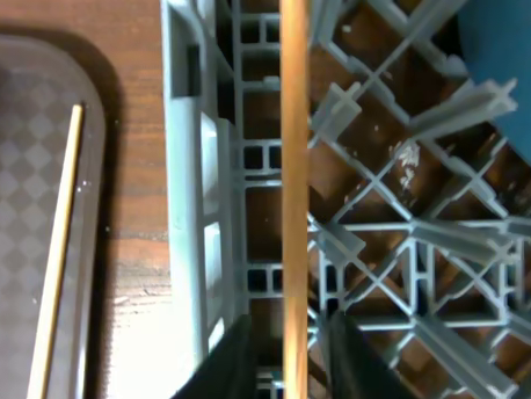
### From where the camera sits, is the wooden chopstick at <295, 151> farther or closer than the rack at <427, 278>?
Closer

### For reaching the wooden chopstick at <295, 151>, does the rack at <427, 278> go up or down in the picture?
Up

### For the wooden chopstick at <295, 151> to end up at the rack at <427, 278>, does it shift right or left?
Right

